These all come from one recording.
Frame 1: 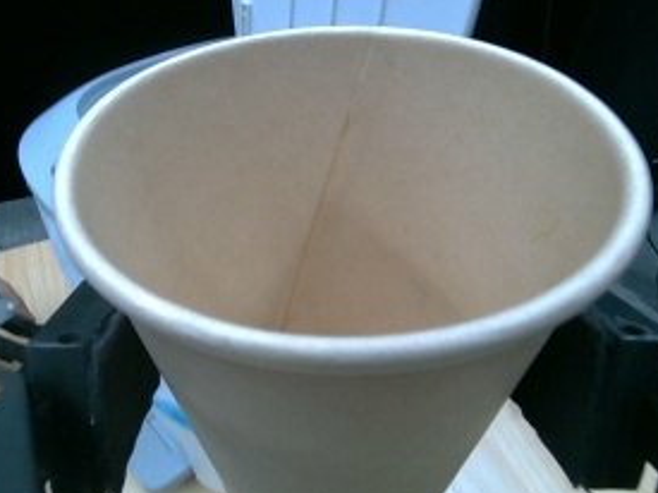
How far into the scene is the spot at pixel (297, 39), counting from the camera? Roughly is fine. Roughly 9 cm
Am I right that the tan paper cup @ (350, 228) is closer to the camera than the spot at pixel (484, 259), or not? No
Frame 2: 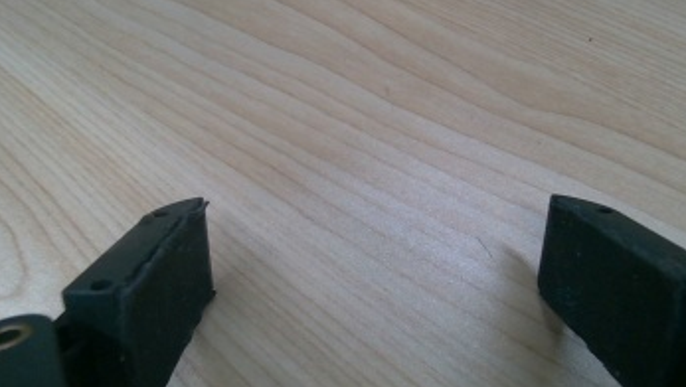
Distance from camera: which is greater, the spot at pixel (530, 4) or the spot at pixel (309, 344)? The spot at pixel (530, 4)
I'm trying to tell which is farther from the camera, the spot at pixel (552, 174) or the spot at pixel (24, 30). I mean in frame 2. The spot at pixel (24, 30)
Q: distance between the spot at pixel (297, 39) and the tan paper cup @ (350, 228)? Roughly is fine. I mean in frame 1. Roughly 5 cm
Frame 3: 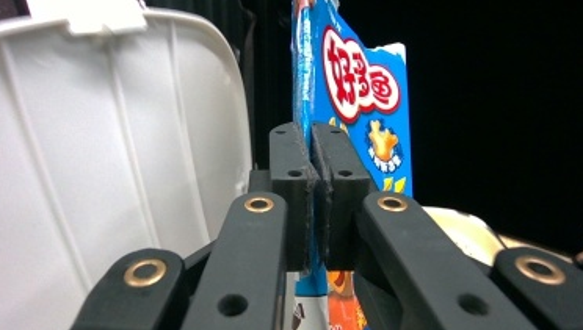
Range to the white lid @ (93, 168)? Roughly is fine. Roughly 11 cm
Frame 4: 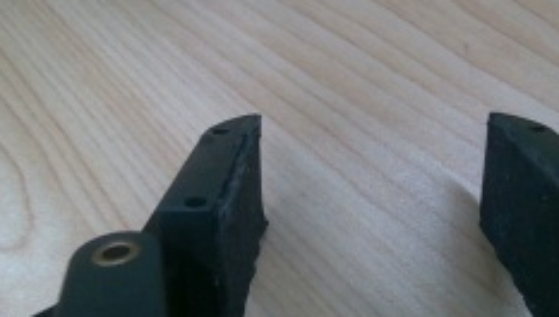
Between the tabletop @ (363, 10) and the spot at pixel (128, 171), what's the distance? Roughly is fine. Roughly 7 cm
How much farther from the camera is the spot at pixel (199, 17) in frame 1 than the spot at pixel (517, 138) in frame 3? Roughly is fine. 42 cm
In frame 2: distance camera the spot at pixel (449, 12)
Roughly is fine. Roughly 15 cm
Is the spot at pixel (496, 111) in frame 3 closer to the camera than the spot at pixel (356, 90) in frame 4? No
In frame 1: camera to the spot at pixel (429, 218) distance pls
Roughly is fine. Roughly 11 cm
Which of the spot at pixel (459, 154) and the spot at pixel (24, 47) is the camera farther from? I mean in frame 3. The spot at pixel (459, 154)
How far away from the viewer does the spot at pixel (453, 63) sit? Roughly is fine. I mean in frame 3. Roughly 108 cm
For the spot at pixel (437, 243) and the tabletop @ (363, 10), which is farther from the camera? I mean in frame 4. The tabletop @ (363, 10)
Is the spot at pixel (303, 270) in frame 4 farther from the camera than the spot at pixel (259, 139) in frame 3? No
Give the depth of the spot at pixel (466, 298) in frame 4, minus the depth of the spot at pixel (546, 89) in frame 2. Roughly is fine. -3 cm
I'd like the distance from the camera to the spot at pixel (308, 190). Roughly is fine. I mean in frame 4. Roughly 11 cm
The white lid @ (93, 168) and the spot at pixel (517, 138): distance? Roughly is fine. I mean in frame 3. Roughly 120 cm
